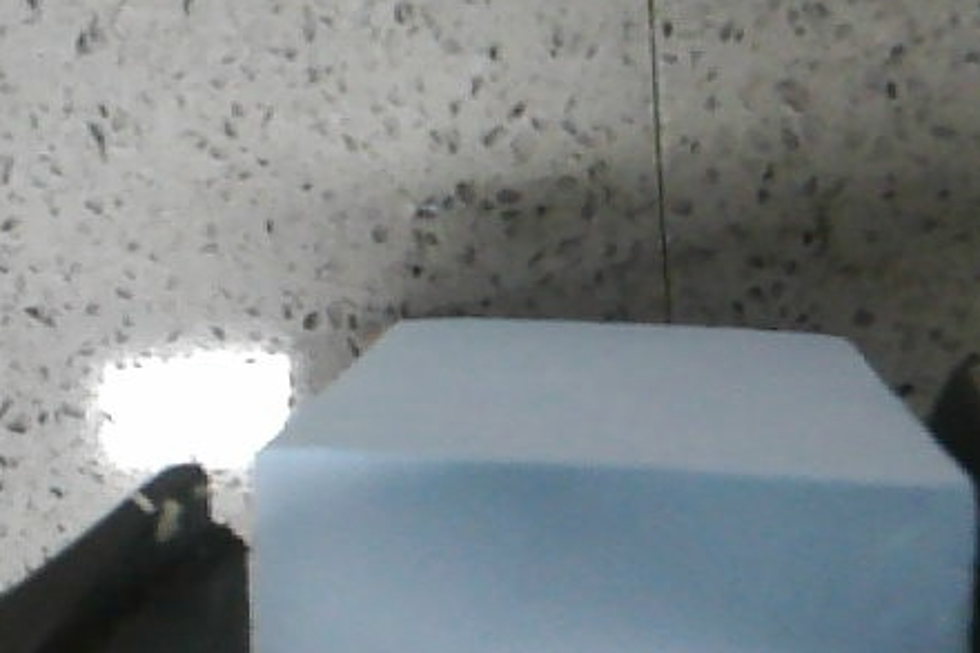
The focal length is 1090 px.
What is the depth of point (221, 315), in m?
0.151
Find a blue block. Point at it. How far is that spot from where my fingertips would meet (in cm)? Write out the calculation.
Where the fingertips would meet: at (567, 536), depth ≈ 11.7 cm
Blue block: at (573, 560), depth ≈ 9.1 cm
Ahead = object depth − fingertip depth = 9.1 − 11.7 = -2.6 cm
Right of the fingertips ≈ 0.0 cm
Down from the fingertips ≈ -0.5 cm
Total distance = √(ahead² + right² + down²) = √((-2.6)² + 0.0² + (-0.5)²) = 2.6 cm
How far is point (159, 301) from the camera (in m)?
0.152
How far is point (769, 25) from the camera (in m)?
0.142
